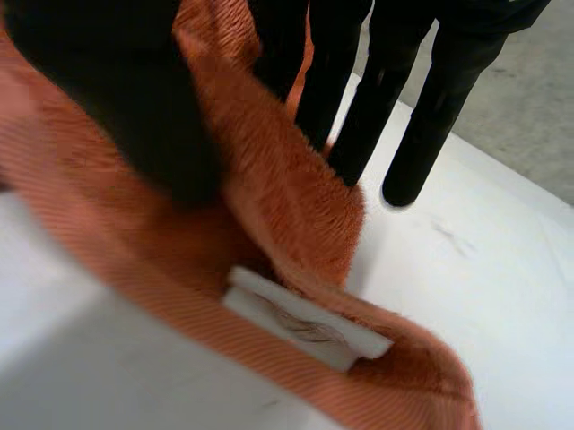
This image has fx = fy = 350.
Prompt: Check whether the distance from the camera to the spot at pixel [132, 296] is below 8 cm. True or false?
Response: false

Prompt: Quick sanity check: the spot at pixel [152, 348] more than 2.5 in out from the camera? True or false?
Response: true

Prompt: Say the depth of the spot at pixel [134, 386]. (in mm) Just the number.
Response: 101

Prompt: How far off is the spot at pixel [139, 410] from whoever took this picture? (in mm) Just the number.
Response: 97

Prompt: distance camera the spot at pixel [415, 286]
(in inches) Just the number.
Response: 7.6

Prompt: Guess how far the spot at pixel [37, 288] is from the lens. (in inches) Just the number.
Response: 4.3

